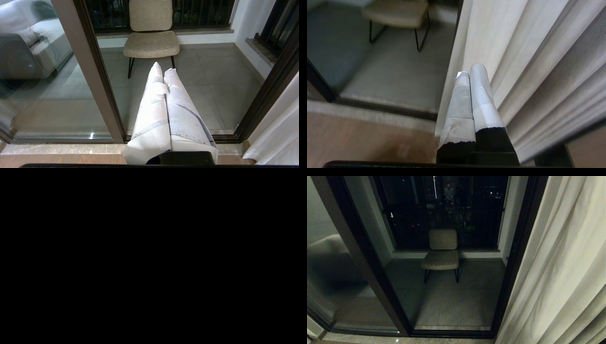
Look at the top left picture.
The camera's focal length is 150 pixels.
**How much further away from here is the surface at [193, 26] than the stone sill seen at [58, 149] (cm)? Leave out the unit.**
100

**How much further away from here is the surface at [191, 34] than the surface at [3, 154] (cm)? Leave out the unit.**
97

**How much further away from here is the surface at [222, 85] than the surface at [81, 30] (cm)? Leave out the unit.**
105

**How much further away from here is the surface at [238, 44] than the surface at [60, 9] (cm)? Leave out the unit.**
151

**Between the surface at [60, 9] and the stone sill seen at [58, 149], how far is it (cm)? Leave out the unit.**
100

